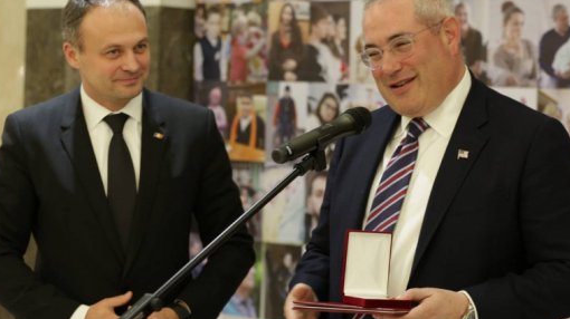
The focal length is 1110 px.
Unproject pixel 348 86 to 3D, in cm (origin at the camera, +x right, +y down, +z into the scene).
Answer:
(28, -32, 488)

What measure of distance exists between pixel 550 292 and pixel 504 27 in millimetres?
1872

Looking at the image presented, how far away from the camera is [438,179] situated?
2972 millimetres

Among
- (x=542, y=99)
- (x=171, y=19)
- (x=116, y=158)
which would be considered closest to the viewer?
(x=116, y=158)

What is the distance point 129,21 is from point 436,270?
127 cm

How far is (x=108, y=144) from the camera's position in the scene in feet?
11.6

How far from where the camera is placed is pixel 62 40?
213 inches

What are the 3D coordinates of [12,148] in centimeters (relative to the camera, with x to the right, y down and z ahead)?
(-86, -3, 351)

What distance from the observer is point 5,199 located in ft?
11.3

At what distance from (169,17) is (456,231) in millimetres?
2629

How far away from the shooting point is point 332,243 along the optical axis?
3.19m

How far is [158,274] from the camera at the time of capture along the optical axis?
350 centimetres

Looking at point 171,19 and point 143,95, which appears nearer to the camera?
point 143,95

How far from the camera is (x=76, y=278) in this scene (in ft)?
11.4

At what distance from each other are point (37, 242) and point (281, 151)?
4.20 ft

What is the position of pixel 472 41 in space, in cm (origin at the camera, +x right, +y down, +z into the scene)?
(77, -48, 453)

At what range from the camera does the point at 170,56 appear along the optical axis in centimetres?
521

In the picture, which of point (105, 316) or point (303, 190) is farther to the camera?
point (303, 190)

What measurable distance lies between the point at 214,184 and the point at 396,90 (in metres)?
0.83

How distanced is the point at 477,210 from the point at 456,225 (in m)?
0.07

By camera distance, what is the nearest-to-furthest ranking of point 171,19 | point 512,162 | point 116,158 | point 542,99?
point 512,162 → point 116,158 → point 542,99 → point 171,19

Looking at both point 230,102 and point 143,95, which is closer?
point 143,95

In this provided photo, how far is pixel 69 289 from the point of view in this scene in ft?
11.4
